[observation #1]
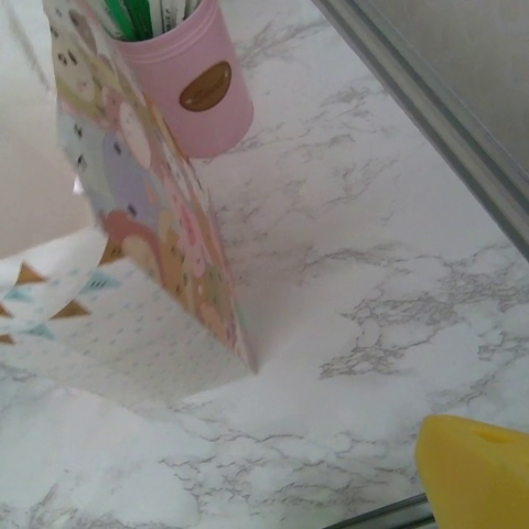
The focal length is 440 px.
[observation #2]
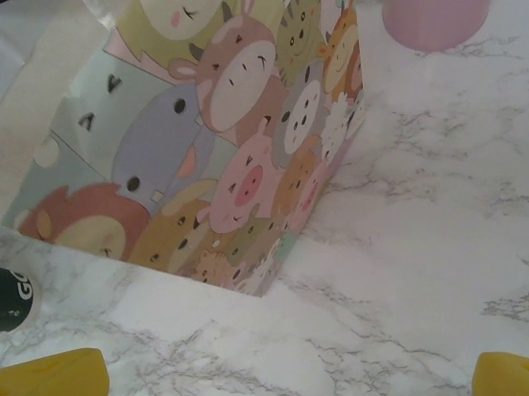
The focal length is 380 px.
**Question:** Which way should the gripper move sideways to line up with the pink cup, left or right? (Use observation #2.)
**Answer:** Right.

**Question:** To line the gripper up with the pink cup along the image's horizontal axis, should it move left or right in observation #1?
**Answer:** Left.

